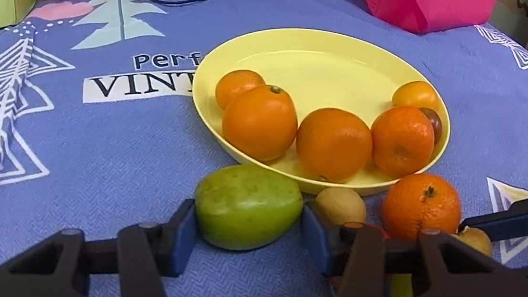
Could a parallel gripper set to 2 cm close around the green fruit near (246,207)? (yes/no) No.
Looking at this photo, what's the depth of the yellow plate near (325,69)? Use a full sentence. Relative to the camera, the yellow plate near (325,69) sits at a depth of 29.6 cm.
